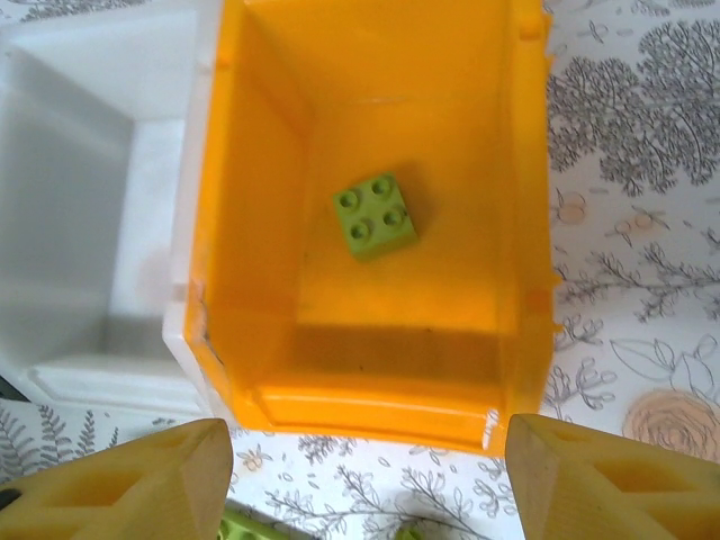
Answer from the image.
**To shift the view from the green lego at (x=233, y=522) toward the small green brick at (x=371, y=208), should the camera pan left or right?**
right

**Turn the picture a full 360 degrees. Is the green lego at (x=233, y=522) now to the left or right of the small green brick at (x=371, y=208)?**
left

